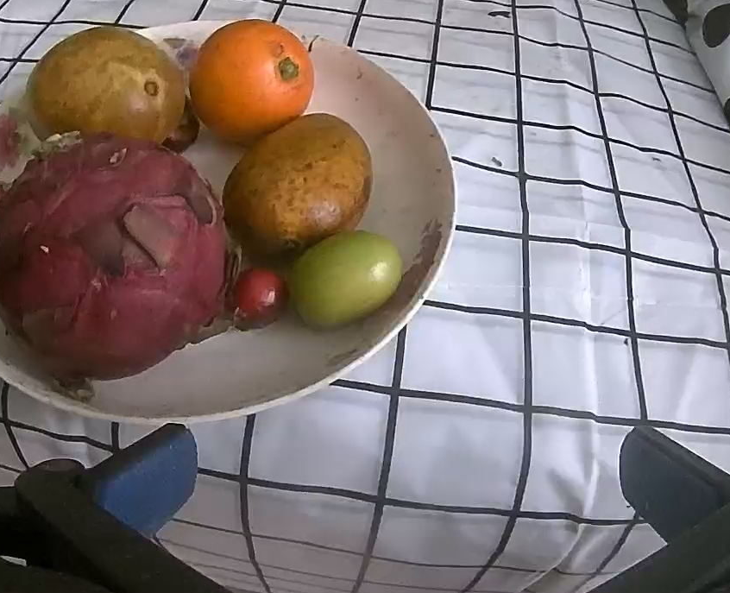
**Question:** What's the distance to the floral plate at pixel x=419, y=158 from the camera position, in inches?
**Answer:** About 9.8 in

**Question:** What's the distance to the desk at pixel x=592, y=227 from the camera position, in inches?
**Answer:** About 10.5 in

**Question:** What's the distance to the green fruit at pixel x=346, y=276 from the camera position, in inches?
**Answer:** About 8.0 in

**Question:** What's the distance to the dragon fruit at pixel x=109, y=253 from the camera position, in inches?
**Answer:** About 6.2 in

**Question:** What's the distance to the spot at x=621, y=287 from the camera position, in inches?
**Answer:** About 10.0 in

